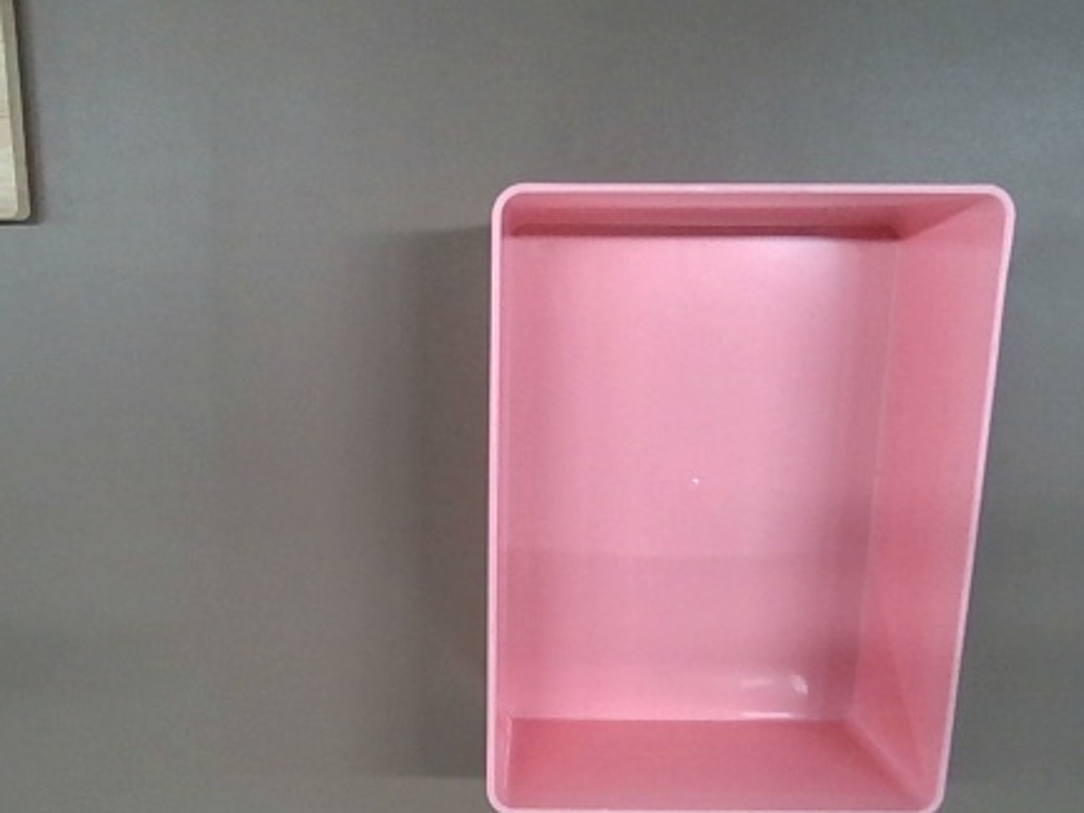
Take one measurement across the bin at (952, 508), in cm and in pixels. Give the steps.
True span ~ 25.7 cm
Opposite edges: (491, 499), (980, 503)
Apparent span = sqrt((980 - 491)**2 + (503 - 499)**2) = 489 px
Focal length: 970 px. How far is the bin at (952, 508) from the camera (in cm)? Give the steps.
Distance from the camera = focal length * true span / apparent span = 970 * 25.7 / 489 = 51.0 cm
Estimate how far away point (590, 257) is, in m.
0.55
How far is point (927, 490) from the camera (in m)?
0.51
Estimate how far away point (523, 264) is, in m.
0.55
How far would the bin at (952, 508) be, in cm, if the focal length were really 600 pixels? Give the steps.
Distance from the camera = focal length * true span / apparent span = 600 * 25.7 / 489 = 31.5 cm
